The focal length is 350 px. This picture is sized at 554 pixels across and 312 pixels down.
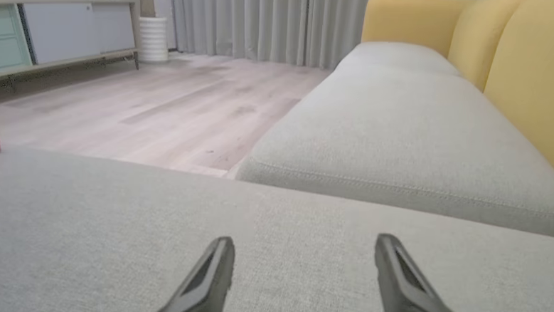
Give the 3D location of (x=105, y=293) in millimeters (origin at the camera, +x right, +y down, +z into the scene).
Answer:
(-113, 90, 225)

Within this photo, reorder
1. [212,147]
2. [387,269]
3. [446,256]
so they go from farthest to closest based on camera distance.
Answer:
[212,147] → [446,256] → [387,269]

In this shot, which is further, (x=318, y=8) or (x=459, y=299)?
(x=318, y=8)

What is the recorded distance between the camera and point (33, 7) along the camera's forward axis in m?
2.142

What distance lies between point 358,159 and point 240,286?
368mm

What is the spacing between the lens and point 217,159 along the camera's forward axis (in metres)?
1.423

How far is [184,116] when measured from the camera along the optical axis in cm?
192.8

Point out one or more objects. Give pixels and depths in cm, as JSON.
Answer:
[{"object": "sofa", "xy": [413, 120], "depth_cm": 69.7}, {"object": "cabinet", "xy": [22, 33], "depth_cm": 210.6}]

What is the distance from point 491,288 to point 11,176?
1.607 ft

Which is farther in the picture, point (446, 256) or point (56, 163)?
point (56, 163)

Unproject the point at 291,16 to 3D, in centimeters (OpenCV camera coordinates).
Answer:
(14.4, -131.7, 364.3)

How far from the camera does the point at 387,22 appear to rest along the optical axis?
2598 mm

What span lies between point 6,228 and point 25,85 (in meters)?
2.595

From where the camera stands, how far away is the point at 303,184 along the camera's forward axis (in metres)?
0.543

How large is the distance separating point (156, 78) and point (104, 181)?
2548 millimetres

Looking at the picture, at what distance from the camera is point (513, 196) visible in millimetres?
479

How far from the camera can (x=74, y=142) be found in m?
1.537

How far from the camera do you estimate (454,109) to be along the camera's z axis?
0.812 m
